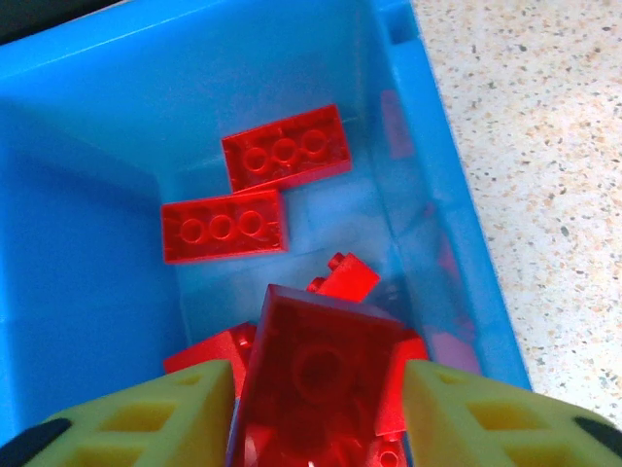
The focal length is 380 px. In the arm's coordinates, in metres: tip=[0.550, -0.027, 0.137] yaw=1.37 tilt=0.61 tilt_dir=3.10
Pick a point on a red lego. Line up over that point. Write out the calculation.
Red lego: pixel (326, 336)
Where the gripper would land: (318, 378)
Error right in the image ~ 0.002 m
Error up in the image ~ 0.010 m
Image right, in the arm's axes = (cos(yaw), sin(yaw)) = (cos(1.37), sin(1.37)) = (0.199, 0.980)
Image up, in the arm's axes = (-sin(yaw), cos(yaw)) = (-0.980, 0.199)
Move = error right * image right + error up * image up = 0.002 * (0.199, 0.980) + 0.010 * (-0.980, 0.199) = (-0.009, 0.004) m
Target = tip + move = (0.550, -0.027) + (-0.009, 0.004) = (0.541, -0.023) m
Length of the move = sqrt((-0.009)**2 + 0.004**2) = 0.010 m
Already lined up (within 0.02 m)? 0.010 < 0.02, so yes
